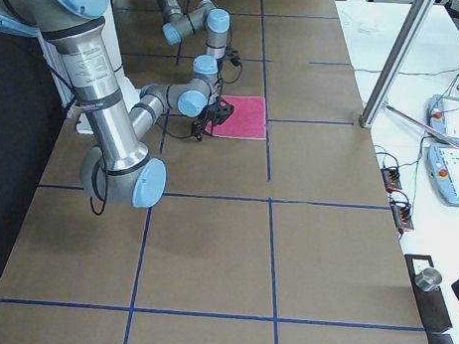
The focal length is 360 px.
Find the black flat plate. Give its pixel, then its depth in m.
(432, 305), 1.066 m
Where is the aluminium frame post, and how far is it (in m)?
(425, 10), 1.049 m
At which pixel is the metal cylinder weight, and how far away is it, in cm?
(427, 279), 107.6 cm
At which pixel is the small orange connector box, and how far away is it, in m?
(390, 175), 1.377 m
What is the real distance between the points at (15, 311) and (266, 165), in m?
0.929
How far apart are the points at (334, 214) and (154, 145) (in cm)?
68.8
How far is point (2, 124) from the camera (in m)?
1.167
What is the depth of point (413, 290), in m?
1.057
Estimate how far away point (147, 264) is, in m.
1.100
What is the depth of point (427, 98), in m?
1.680
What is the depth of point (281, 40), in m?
1.786
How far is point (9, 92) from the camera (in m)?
1.197
